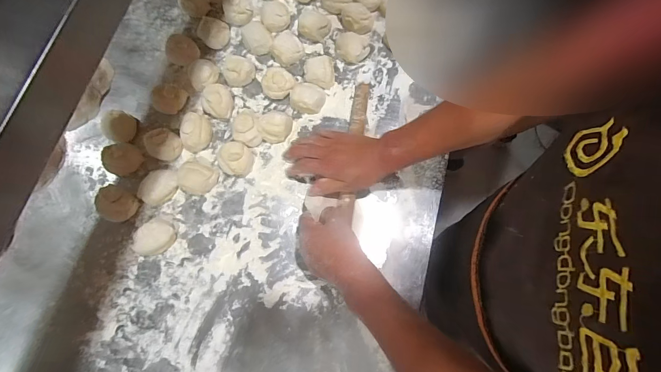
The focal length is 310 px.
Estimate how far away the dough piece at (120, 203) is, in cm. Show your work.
Endpoints: (94, 202), (140, 202)
Actual size ≈ 7.1 cm
Apparent size = 140 - 94 = 46 px
Distance = focal length · actual size / apparent size = 310 · 7.1 / 46 = 47.8 cm
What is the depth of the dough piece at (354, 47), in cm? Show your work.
Endpoints: (334, 48), (370, 48)
Actual size ≈ 6.4 cm
Apparent size = 370 - 334 = 36 px
Distance = focal length · actual size / apparent size = 310 · 6.4 / 36 = 55.1 cm
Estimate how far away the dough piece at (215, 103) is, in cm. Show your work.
Endpoints: (218, 83), (218, 119)
Actual size ≈ 5.9 cm
Apparent size = 119 - 83 = 36 px
Distance = focal length · actual size / apparent size = 310 · 5.9 / 36 = 50.8 cm
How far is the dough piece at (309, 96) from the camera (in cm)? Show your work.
Endpoints: (289, 98), (326, 98)
Actual size ≈ 6.2 cm
Apparent size = 326 - 289 = 37 px
Distance = focal length · actual size / apparent size = 310 · 6.2 / 37 = 51.9 cm
